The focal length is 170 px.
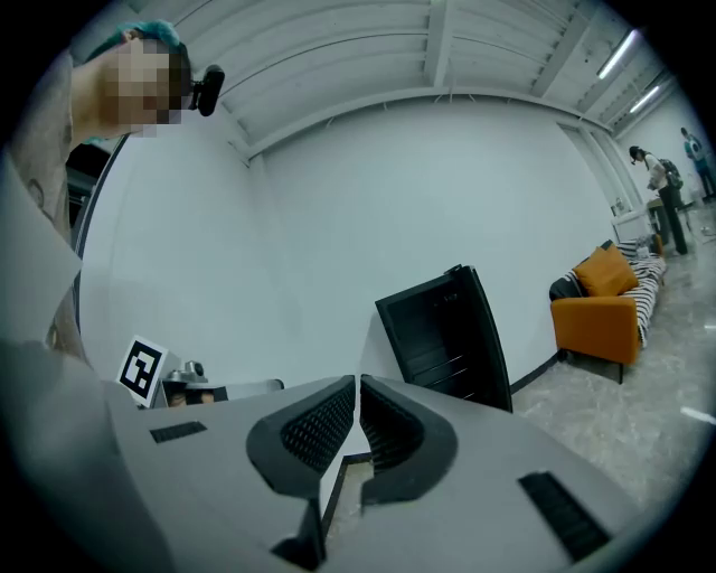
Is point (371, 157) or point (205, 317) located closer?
point (205, 317)

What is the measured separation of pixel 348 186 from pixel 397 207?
15.78 inches

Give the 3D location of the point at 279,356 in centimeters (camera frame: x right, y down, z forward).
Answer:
(-50.4, 43.4, 97.3)

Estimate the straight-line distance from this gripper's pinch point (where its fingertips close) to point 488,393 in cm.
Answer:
88.7

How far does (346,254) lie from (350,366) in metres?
0.740

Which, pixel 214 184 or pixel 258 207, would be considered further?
pixel 258 207

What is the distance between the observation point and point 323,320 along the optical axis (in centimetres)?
109.3

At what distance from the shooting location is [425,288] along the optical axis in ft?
2.125

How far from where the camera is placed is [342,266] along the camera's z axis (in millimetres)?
1102

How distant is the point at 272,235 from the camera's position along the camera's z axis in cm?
118.0

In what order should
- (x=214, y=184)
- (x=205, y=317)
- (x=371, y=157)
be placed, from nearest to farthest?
(x=205, y=317) → (x=214, y=184) → (x=371, y=157)

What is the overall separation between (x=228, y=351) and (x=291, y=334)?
47.9cm

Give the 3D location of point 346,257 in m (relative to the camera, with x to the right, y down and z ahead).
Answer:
(-0.082, -0.199, 1.103)

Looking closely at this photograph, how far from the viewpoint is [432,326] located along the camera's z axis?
35.93 inches

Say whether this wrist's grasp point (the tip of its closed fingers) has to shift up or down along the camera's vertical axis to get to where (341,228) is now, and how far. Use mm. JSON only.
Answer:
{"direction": "up", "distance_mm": 460}

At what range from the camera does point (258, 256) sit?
1.159 metres

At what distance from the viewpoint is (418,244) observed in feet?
3.431

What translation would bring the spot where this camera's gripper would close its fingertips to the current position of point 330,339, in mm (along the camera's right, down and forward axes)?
(-178, 287, 973)

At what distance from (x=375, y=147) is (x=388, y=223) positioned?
71.3 cm

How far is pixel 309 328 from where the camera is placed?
110.2 cm

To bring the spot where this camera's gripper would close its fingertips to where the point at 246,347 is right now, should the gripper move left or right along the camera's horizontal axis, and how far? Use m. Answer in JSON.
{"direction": "left", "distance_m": 0.577}

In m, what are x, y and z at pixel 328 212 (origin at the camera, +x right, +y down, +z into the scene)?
(-0.217, -0.546, 1.142)

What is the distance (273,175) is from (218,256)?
0.948 meters

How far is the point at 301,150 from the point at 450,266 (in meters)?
1.566

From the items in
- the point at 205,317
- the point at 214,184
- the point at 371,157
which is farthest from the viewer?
the point at 371,157

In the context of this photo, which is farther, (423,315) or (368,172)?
(368,172)

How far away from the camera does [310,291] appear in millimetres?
1118
